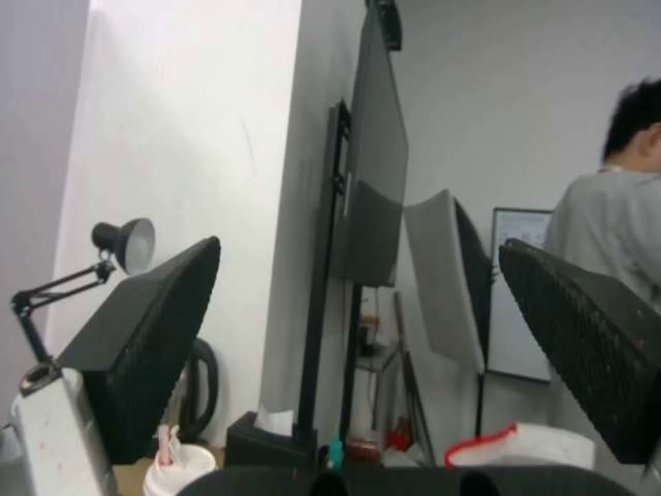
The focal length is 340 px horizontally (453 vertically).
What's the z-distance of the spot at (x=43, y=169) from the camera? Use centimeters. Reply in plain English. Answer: The depth of the spot at (x=43, y=169) is 111.6 cm.
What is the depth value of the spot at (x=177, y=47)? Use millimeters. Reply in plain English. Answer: From where the picture was taken, the spot at (x=177, y=47) is about 1084 mm away.
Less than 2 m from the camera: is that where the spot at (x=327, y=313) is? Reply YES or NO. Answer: YES
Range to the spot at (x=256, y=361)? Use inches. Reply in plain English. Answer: From the lens, the spot at (x=256, y=361) is about 36.5 in away.
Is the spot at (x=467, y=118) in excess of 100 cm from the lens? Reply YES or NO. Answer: YES
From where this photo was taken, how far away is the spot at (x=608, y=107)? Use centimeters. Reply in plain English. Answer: From where the picture was taken, the spot at (x=608, y=107) is about 241.5 cm away.
